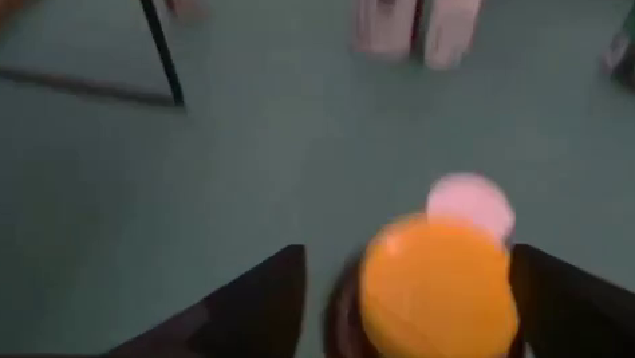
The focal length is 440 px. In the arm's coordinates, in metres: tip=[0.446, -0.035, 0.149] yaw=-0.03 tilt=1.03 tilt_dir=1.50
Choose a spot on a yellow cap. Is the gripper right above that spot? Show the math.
Yellow cap: pixel (440, 296)
Where the gripper would land: (399, 301)
Gap right in the picture ≈ 0.012 m
Gap up in the picture ≈ 0.001 m
Picture right, in the arm's axes = (cos(yaw), sin(yaw)) = (cos(-0.03), sin(-0.03)) = (1.000, -0.030)
Picture up, in the arm's axes = (-sin(yaw), cos(yaw)) = (0.030, 1.000)
Move = gap right × picture right + gap up × picture up = 0.012 × (1.000, -0.030) + 0.001 × (0.030, 1.000) = (0.012, 0.001) m
New position = tip + move = (0.446, -0.035) + (0.012, 0.001) = (0.458, -0.034) m
Length of the move = √(0.012² + 0.001²) = 0.012 m
Lined up (within 0.02 m)? 0.012 < 0.02, so yes
